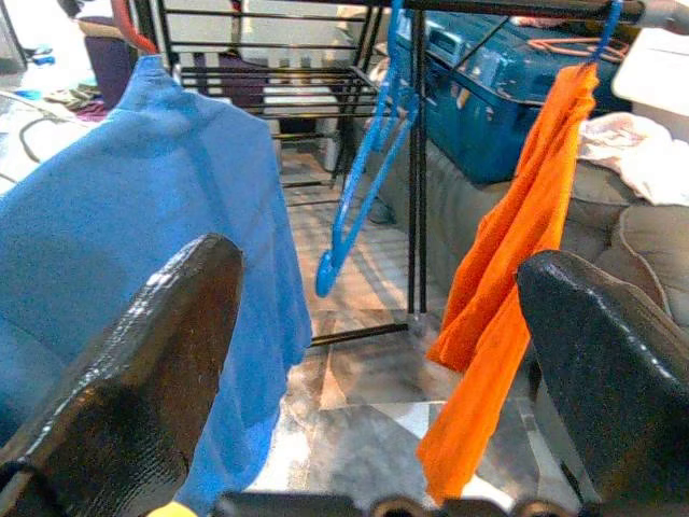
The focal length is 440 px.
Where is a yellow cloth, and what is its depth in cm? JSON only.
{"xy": [484, 334], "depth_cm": 54.8}
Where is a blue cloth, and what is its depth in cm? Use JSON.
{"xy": [178, 167], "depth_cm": 35.4}
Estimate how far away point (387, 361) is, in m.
1.09
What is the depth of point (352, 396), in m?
1.01
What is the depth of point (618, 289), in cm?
7.5
